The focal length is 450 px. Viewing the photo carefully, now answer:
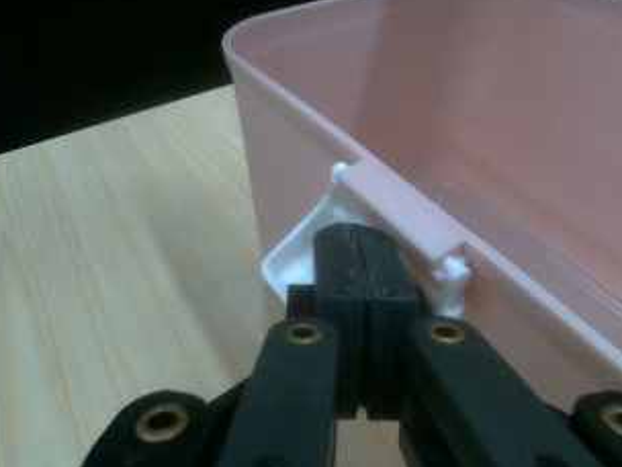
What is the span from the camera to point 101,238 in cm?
26.3

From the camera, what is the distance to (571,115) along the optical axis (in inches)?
8.71

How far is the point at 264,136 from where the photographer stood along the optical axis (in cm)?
15.2

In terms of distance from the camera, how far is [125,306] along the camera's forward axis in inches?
9.07

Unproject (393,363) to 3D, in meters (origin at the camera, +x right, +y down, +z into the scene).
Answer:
(0.014, 0.022, 0.075)

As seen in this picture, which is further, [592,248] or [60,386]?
[592,248]

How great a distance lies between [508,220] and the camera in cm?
26.6

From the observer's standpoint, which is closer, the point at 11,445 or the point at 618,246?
the point at 11,445

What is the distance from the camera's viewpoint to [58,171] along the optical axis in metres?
0.306

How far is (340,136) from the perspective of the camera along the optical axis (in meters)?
0.094

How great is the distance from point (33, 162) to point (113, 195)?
0.255 ft

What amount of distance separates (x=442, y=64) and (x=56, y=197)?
250mm

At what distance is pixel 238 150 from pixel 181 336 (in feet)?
0.489

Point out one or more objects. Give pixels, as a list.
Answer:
- white latch [305,255]

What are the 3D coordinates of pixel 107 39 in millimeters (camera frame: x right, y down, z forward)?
(-209, -199, 452)

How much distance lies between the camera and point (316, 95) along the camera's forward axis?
0.198 m

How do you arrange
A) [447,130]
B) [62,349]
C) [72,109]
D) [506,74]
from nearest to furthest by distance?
[62,349], [506,74], [447,130], [72,109]

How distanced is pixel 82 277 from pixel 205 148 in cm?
12.5
